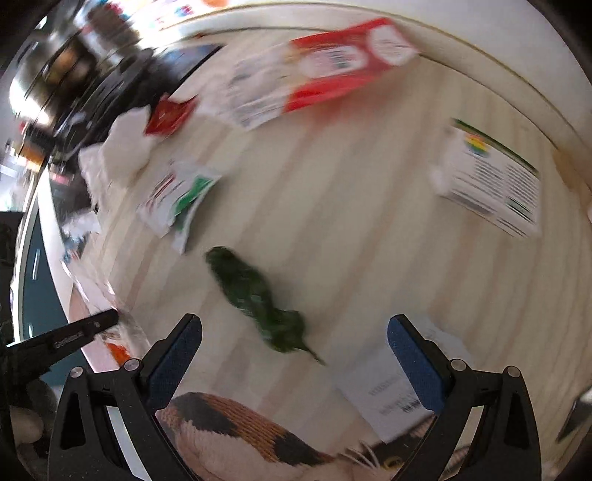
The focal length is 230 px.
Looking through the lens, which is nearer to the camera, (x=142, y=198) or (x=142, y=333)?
(x=142, y=333)

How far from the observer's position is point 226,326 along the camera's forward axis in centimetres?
14.0

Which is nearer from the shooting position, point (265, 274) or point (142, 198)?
point (265, 274)

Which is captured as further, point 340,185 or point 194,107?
point 194,107

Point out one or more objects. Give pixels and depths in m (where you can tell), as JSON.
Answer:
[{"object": "red-and-white wrapper", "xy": [326, 67], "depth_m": 0.144}, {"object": "printed paper slip", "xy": [389, 392], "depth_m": 0.113}, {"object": "cat-picture mat", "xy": [241, 433]}, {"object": "white printed box", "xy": [492, 185]}, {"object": "crumpled dark green leaf", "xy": [255, 296], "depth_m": 0.132}]

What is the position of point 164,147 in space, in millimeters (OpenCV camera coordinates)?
(-128, -100, 182)

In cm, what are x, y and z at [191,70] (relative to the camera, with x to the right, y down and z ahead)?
(-13.7, -23.5, 20.9)

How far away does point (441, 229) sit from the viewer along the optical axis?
0.12 metres

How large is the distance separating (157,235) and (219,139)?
0.308 feet

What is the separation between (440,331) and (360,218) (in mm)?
88

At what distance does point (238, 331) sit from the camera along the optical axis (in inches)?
5.42

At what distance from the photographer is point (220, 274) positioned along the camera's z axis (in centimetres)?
14.0

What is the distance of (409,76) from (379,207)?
14.6 centimetres

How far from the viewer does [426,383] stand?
0.210 feet

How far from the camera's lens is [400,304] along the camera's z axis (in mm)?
122

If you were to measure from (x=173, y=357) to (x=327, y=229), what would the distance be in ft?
0.35

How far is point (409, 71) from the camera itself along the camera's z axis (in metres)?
0.15

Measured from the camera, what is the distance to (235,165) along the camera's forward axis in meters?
0.16
